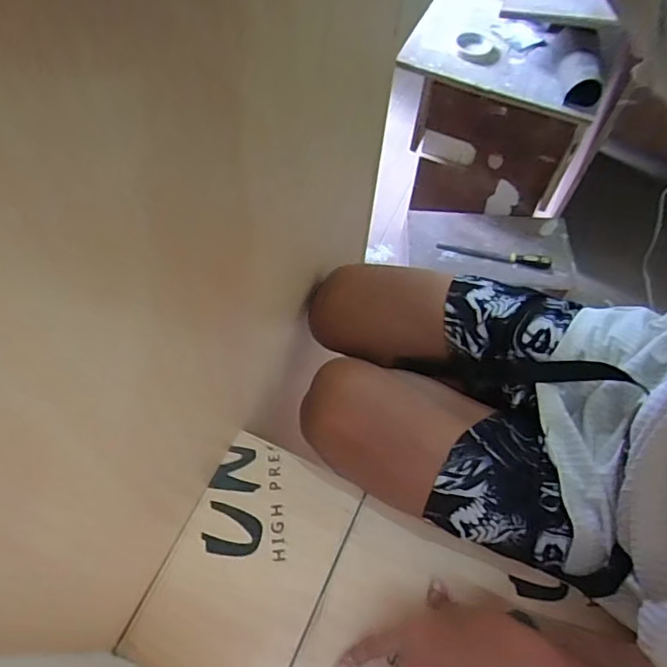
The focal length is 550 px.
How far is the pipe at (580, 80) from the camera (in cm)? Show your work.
Edge pixels: (580, 50), (580, 109)
Actual size ≈ 11.9 cm
Apparent size = 109 - 50 = 59 px
Depth = focal length × actual size / apparent size = 550 × 11.9 / 59 = 110.9 cm
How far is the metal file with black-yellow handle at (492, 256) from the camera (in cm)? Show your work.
Edge pixels: (437, 248), (552, 263)
Actual size ≈ 29.5 cm
Apparent size = √((552 - 437)² + (263 - 248)²) = 116 px
Depth = focal length × actual size / apparent size = 550 × 29.5 / 116 = 139.9 cm
